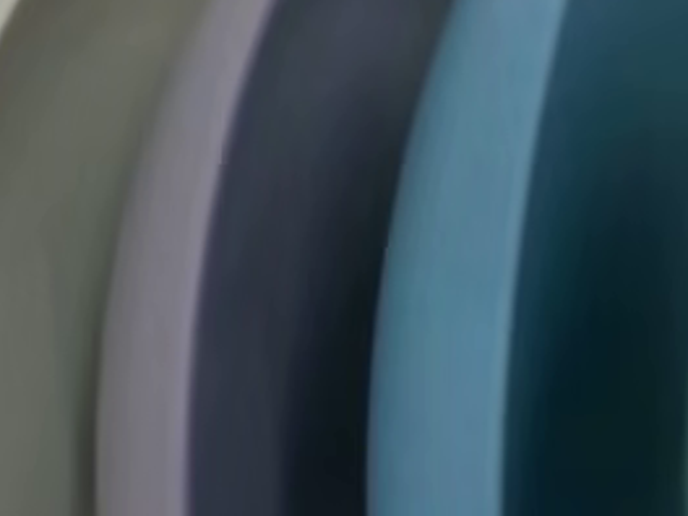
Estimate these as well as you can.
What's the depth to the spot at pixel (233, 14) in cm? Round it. 19 centimetres
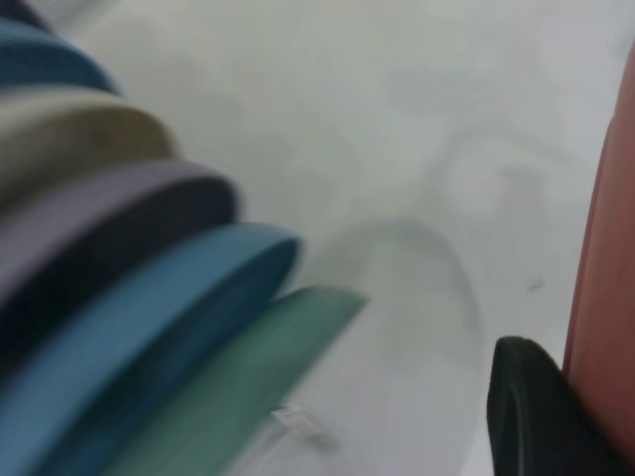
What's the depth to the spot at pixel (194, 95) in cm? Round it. 39 centimetres
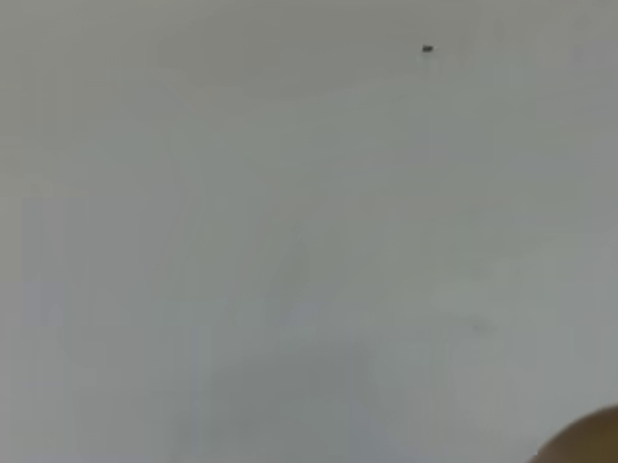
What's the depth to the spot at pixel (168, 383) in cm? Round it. 41 centimetres
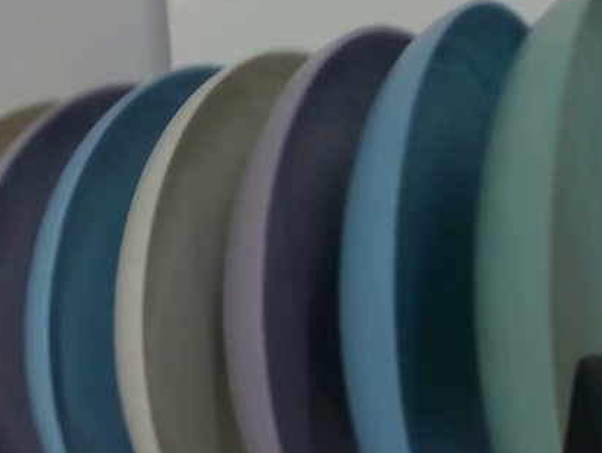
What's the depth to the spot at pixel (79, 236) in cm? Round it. 27 centimetres
